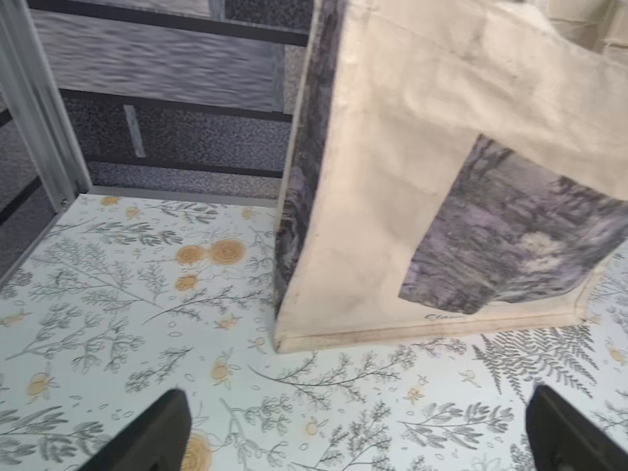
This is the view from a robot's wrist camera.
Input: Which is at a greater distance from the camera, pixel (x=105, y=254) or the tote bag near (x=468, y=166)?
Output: pixel (x=105, y=254)
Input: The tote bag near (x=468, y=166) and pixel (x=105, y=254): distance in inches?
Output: 15.7in
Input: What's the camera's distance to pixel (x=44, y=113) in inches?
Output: 17.4in
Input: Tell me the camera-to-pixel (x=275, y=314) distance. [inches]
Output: 14.7in
